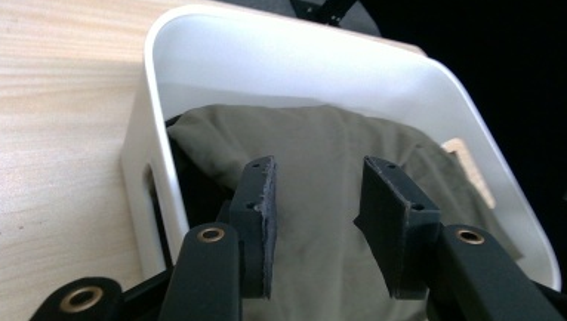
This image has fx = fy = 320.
<question>Depth to the point at 104,136, please. Answer in millimetres.</question>
<answer>192 mm.</answer>
<question>Range to the point at 136,271? Answer in millimetres.</question>
<answer>171 mm.</answer>
<question>Relative to the camera, is the point at 24,278 nearer than the point at 471,250? Reply YES or NO.</question>
<answer>NO.</answer>
<question>How far into the scene is the point at 219,59, counting from the camera? Answer in millimetres.</question>
<answer>177 mm.</answer>
